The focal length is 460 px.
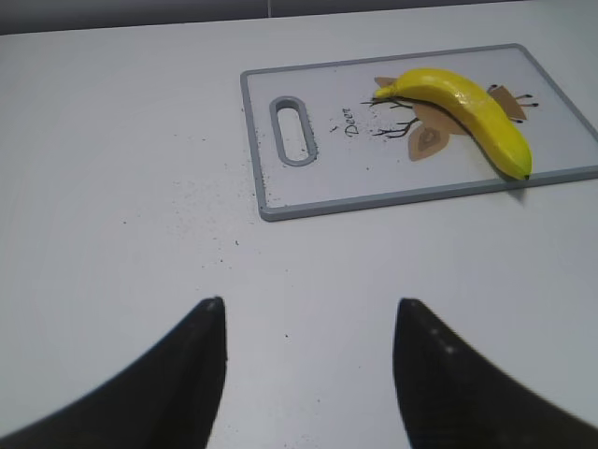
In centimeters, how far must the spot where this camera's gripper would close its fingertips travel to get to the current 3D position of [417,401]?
3.2

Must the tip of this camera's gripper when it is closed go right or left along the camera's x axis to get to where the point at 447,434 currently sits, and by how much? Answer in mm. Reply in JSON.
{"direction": "right", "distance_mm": 23}

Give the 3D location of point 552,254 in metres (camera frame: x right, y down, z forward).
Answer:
(0.219, 0.038, 0.404)

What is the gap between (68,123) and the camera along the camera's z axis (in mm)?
506

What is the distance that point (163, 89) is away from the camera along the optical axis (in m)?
0.545

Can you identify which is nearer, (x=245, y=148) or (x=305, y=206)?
(x=305, y=206)

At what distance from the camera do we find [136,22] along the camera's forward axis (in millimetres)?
667

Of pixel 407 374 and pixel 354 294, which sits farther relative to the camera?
pixel 354 294

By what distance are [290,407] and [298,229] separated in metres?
0.154

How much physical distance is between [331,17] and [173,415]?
25.49 inches

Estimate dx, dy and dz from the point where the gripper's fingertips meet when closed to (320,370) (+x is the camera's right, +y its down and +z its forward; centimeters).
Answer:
(1.1, 8.5, 22.0)

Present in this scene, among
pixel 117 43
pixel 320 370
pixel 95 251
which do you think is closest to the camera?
pixel 320 370

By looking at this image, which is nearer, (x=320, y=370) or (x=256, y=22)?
(x=320, y=370)

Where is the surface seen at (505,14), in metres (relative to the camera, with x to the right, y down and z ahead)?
(0.287, -0.276, 0.651)

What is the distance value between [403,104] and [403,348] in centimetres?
44.6

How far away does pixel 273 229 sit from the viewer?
16.53 inches

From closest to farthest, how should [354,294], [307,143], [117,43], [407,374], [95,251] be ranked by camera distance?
[407,374], [354,294], [95,251], [307,143], [117,43]

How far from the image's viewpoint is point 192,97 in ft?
1.755

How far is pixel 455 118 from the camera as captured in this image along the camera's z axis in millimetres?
503

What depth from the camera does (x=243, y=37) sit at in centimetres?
61.3

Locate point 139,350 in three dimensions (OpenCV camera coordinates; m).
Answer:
(-0.123, 0.105, 0.349)

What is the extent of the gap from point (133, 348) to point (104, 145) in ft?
0.768

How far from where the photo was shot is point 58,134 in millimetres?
496

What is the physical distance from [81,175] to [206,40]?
0.846ft

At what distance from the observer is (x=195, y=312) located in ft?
0.351

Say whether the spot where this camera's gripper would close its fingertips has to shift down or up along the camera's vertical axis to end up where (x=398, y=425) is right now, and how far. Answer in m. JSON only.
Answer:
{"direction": "down", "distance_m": 0.115}
